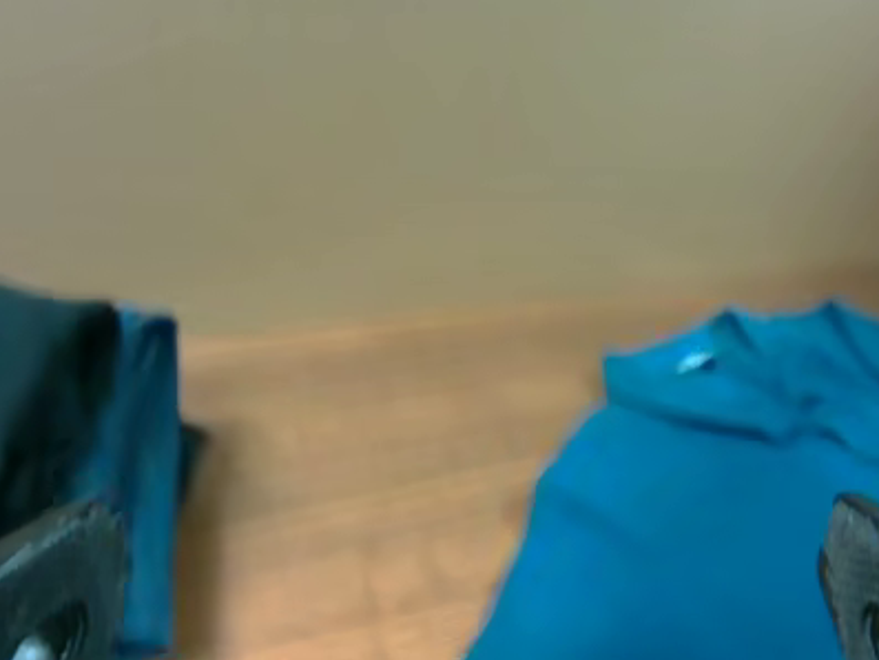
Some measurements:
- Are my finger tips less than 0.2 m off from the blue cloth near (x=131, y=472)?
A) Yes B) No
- B
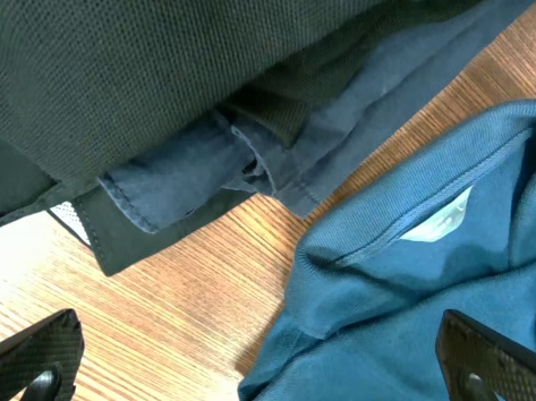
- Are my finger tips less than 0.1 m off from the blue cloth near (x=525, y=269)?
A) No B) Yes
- A
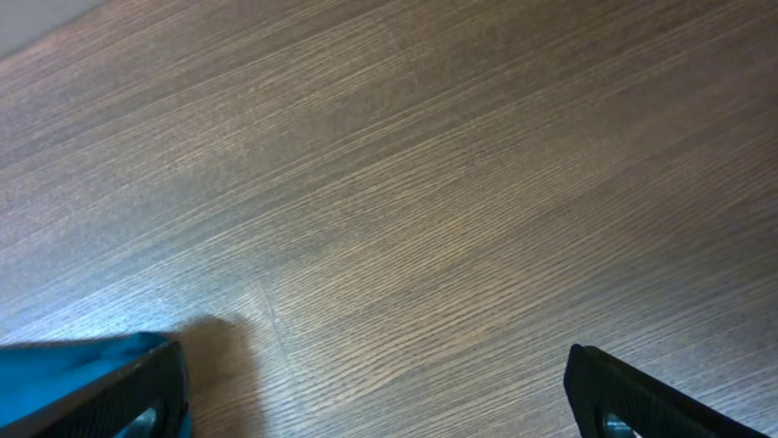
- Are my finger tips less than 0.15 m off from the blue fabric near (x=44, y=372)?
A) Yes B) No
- B
